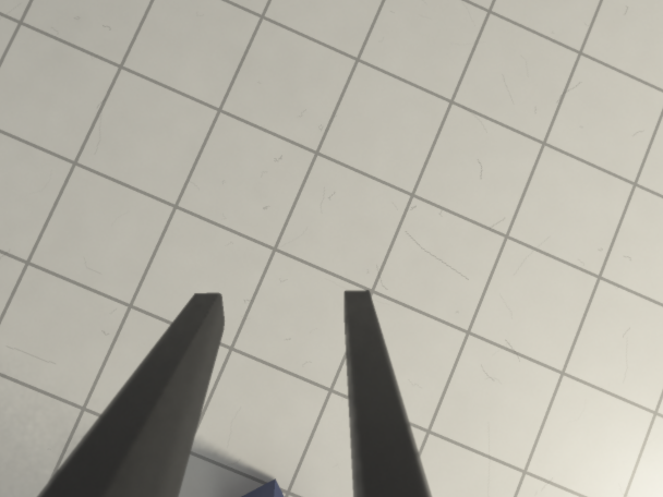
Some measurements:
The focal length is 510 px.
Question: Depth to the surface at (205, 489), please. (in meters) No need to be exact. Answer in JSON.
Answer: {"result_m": 0.23}

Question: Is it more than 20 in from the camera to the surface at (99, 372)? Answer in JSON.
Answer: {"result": false}

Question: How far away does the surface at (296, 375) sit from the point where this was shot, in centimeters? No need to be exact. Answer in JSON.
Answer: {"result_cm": 23}

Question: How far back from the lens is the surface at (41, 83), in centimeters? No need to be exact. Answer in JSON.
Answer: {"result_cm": 23}

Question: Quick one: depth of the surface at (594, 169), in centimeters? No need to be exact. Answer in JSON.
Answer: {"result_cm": 25}

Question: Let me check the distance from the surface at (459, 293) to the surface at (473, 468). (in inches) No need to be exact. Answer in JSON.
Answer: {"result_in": 3}

